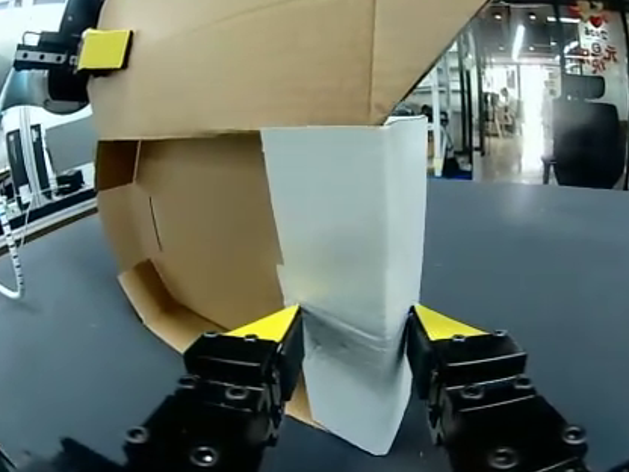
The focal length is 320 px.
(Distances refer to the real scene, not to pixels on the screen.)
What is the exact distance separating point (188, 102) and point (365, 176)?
0.074 meters

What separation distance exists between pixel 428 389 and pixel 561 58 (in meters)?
3.232

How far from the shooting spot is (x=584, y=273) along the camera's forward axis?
0.196m

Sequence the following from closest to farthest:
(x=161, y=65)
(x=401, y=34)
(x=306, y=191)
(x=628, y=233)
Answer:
(x=401, y=34) → (x=306, y=191) → (x=161, y=65) → (x=628, y=233)

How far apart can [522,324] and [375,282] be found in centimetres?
15.2

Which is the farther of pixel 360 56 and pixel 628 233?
pixel 628 233

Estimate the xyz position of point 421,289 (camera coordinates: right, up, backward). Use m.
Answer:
(0.081, -0.043, -0.234)

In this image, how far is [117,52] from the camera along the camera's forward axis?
0.123 metres

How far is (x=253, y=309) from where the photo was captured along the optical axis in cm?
19.1

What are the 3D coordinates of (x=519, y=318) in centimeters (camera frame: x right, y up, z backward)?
(13.3, -6.0, -17.6)

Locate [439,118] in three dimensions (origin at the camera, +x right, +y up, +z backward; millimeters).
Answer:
(968, 911, -2239)

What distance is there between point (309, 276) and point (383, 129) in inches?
2.07

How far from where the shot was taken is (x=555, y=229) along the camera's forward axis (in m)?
0.279

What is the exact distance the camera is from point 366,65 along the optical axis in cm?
6.1

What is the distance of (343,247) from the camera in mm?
87

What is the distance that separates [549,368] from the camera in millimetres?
131

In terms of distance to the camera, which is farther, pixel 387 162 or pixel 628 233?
pixel 628 233

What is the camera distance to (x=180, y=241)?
0.211 m

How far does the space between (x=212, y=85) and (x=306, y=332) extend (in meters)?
0.091

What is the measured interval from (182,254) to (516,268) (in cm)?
26.6

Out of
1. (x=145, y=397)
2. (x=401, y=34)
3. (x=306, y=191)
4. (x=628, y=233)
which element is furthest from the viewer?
(x=628, y=233)

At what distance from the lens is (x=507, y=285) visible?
0.214 meters

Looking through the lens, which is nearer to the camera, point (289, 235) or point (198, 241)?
point (289, 235)
